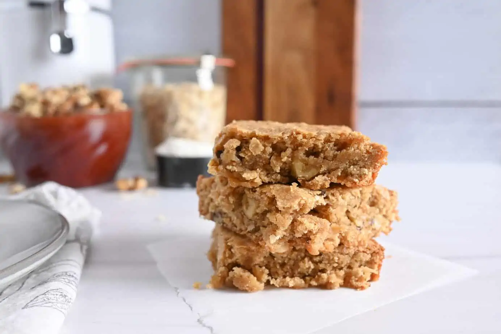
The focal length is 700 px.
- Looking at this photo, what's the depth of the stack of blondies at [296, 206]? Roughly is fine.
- 23 cm from the camera.
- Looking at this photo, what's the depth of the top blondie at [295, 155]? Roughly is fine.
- 23 cm from the camera.
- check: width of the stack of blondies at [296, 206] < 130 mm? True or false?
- True.
